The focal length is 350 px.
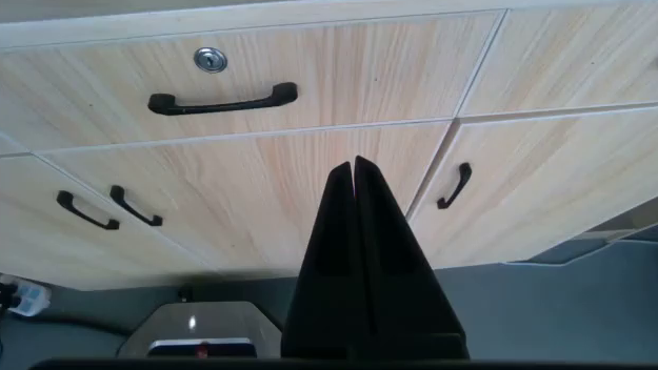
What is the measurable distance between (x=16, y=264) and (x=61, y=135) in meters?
0.57

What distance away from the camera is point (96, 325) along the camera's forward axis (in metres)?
0.96

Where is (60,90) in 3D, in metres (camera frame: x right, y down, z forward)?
(-0.210, -0.074, 0.266)

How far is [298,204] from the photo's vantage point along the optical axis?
0.53 m

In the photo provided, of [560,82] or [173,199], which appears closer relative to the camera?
[560,82]

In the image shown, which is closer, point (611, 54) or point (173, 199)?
point (611, 54)

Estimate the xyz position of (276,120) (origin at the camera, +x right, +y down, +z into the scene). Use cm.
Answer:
(-5.1, -6.3, 33.4)

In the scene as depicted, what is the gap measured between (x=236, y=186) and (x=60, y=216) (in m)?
0.26

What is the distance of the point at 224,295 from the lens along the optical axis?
3.193 feet

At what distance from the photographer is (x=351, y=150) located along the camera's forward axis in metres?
0.41

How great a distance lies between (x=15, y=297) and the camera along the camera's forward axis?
3.181 feet

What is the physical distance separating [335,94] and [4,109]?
273 mm

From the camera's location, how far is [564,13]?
261 mm

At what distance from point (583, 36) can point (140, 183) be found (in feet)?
1.56

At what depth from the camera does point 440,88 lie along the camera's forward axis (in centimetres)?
32.0

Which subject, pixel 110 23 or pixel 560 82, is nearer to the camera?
pixel 110 23

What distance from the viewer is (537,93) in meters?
0.34

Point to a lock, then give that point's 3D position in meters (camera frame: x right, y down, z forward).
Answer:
(212, 60), at (-0.088, -0.094, 0.258)
